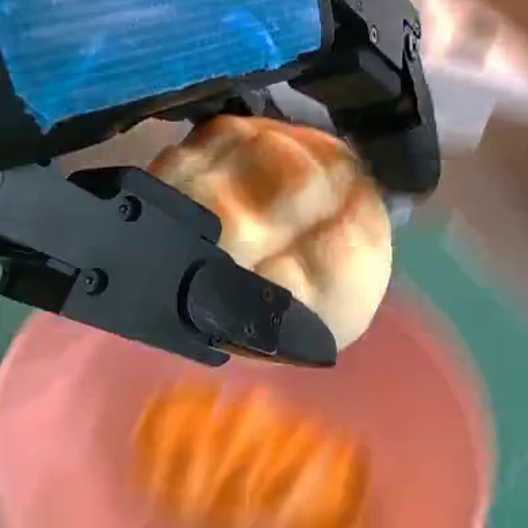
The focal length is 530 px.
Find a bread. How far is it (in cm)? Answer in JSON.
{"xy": [237, 460], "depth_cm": 24.9}
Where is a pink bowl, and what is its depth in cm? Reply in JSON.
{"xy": [72, 386], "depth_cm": 21.5}
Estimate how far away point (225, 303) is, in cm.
9.4
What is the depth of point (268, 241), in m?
0.131
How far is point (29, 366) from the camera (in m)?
0.194
